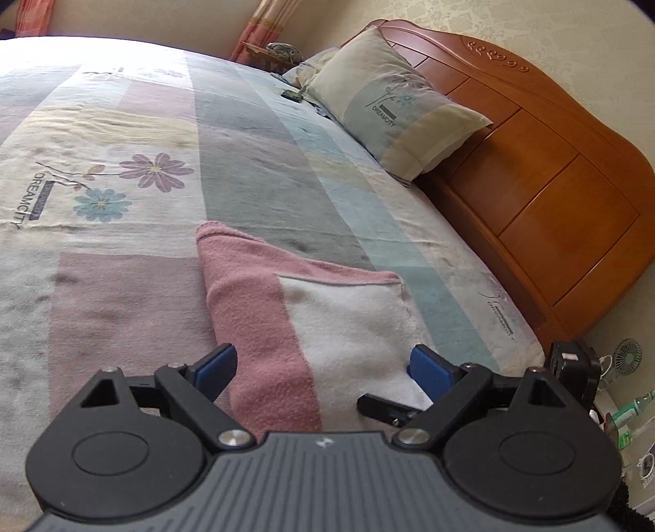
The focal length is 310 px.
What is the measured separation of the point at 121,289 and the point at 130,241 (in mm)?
65

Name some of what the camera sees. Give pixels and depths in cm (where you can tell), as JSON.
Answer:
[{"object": "patterned bed sheet", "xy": [122, 204], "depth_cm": 29.5}, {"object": "wooden headboard", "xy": [532, 184], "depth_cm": 73.5}, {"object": "folded cloth", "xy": [340, 323], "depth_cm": 28.5}, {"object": "pillow", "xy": [400, 110], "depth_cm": 81.9}, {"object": "fan", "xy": [626, 356]}]

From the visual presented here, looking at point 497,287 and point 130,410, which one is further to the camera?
point 497,287

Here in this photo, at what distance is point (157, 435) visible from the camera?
6.0cm

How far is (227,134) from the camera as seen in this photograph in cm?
54.0

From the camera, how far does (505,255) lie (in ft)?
2.55

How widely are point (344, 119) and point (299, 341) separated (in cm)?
93.8

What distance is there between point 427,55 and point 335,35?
0.93 metres

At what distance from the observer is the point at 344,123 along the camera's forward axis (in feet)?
3.18

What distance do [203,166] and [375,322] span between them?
13.51 inches

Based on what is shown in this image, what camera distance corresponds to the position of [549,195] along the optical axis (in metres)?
0.70

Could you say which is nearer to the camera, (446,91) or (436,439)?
(436,439)

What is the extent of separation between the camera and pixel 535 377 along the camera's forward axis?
0.09m

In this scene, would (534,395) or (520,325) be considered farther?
(520,325)

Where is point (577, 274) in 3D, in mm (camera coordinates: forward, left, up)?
(624, -680, 6)

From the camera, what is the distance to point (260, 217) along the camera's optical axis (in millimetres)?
415

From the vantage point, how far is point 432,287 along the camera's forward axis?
0.54 metres

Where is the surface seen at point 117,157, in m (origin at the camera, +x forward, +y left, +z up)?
(0.339, 0.298, 0.170)
